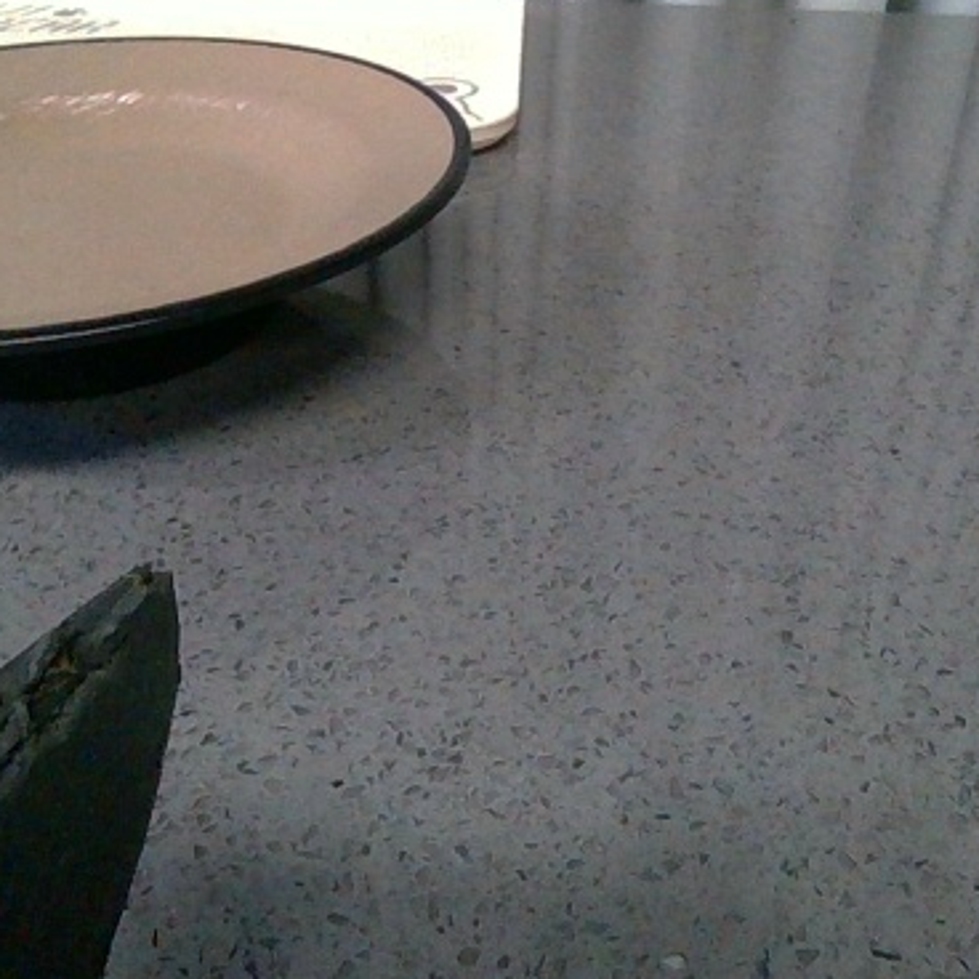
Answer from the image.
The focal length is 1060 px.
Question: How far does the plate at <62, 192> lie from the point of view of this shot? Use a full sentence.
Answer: The plate at <62, 192> sits 33.8 centimeters from the camera.

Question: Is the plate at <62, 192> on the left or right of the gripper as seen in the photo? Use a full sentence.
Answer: Measured against the claw, the plate at <62, 192> lies left.

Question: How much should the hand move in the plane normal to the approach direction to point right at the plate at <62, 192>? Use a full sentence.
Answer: To center the plate at <62, 192> on the tool axis, the gripper moves 14.9 centimeters left and 5.2 centimeters down.

